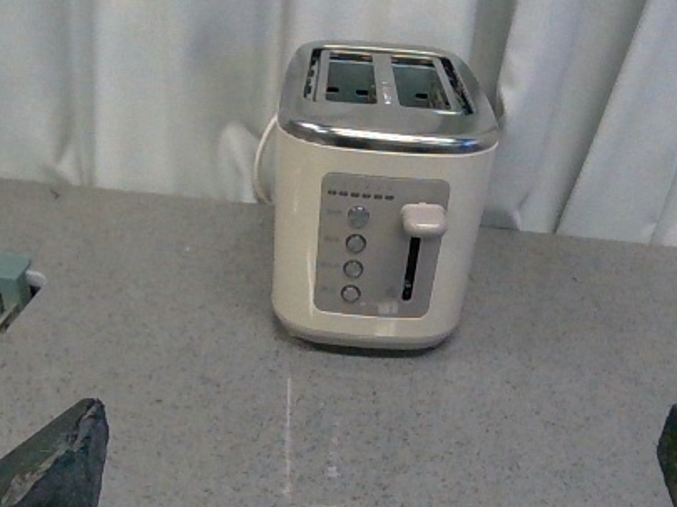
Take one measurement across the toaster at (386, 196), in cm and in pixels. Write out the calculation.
Physical span ≈ 14.1 cm
Edge pixels: (275, 185), (481, 207)
Apparent span = √((481 − 275)² + (207 − 185)²) = 207 px
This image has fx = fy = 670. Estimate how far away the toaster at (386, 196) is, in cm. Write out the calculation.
Distance from the camera = focal length × physical span / apparent span = 670 × 14.1 / 207 = 45.6 cm
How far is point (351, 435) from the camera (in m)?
0.448
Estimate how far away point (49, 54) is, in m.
0.681
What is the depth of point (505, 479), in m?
0.422
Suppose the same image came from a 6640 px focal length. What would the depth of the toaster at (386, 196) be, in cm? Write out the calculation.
Distance from the camera = focal length × physical span / apparent span = 6640 × 14.1 / 207 = 452.3 cm
